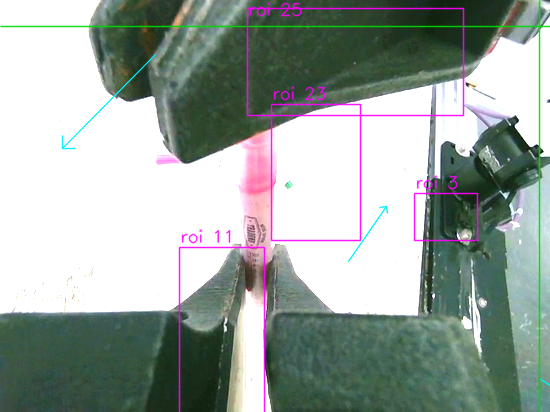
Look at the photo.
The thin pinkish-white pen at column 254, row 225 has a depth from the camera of 4.3 in.
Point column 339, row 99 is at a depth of 2.7 in.
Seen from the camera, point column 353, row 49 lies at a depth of 2.6 in.
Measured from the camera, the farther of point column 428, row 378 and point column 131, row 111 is point column 131, row 111.
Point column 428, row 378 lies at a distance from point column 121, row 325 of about 1.2 in.
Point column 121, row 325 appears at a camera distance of 1.3 in.
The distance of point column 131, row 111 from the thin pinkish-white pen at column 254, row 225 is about 16.0 in.
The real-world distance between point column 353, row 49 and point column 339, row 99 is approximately 0.4 in.
